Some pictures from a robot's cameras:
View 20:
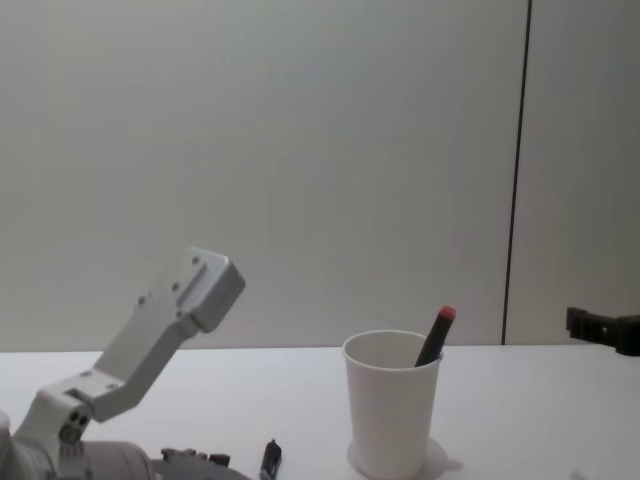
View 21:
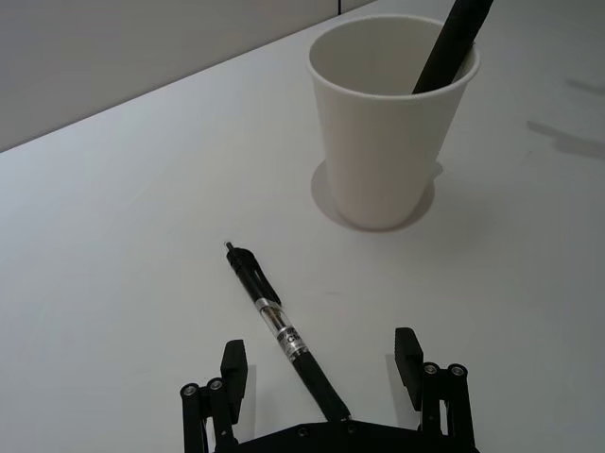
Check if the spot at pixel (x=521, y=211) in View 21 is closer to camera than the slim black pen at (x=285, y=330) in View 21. no
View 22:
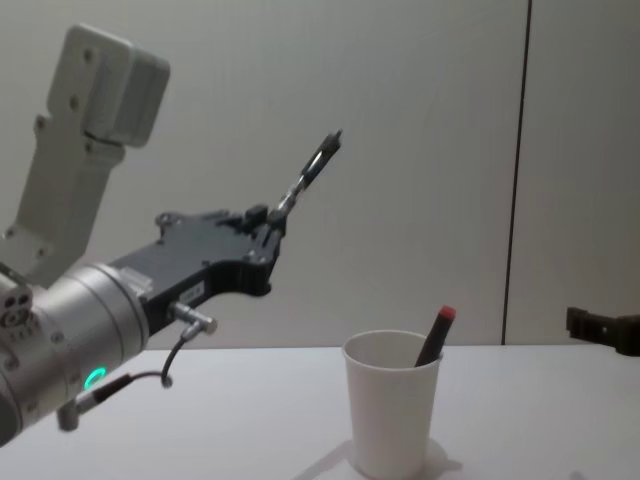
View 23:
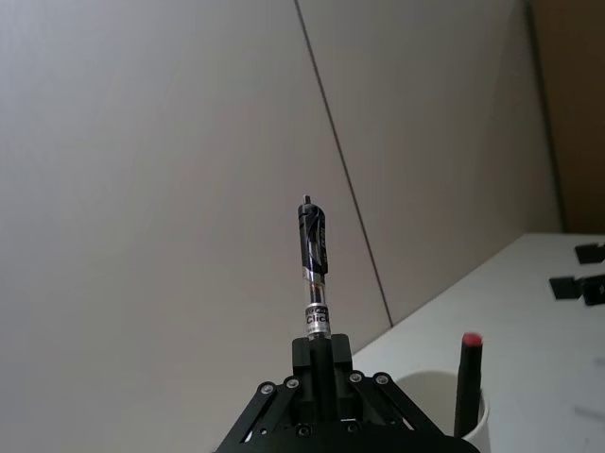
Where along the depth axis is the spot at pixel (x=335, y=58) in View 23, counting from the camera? 0.585 meters
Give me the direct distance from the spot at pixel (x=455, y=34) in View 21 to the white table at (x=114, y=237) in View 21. 0.255 meters
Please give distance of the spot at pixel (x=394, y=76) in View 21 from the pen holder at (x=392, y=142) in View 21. 0.068 meters
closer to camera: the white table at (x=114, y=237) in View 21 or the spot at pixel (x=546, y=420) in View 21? the spot at pixel (x=546, y=420) in View 21
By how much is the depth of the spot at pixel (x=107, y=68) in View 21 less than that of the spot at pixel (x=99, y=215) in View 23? 0.071 meters
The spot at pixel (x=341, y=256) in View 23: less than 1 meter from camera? yes
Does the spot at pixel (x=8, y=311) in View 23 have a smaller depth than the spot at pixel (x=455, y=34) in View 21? no
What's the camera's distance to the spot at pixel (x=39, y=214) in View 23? 0.408 meters
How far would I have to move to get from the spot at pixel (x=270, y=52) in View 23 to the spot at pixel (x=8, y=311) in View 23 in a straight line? 0.457 meters
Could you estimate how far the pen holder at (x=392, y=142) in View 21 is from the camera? 0.200 meters
